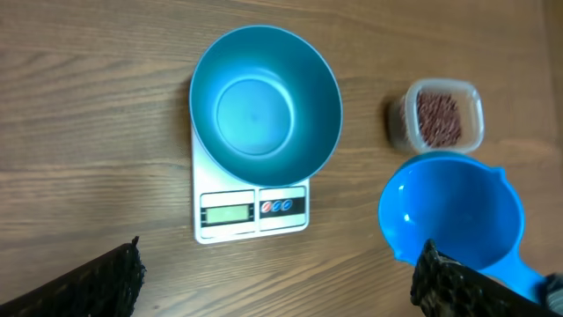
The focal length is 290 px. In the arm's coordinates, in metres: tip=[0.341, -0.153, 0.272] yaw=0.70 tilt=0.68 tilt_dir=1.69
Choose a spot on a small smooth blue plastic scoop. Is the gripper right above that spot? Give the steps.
Small smooth blue plastic scoop: pixel (450, 202)
Spot straight below the gripper: (188, 206)
Offset right in the picture ≈ 0.173 m
Offset up in the picture ≈ 0.014 m
Picture right, in the arm's axes = (cos(yaw), sin(yaw)) = (cos(0.70), sin(0.70)) = (0.765, 0.644)
Picture up, in the arm's axes = (-sin(yaw), cos(yaw)) = (-0.644, 0.765)
Move = offset right · picture right + offset up · picture up = 0.173 · (0.765, 0.644) + 0.014 · (-0.644, 0.765) = (0.123, 0.122) m
Goal = tip + move = (0.341, -0.153) + (0.123, 0.122) = (0.464, -0.031) m
Length of the move = √(0.123² + 0.122²) = 0.173 m
Lined up (within 0.02 m)? 0.173 ≥ 0.02, so no
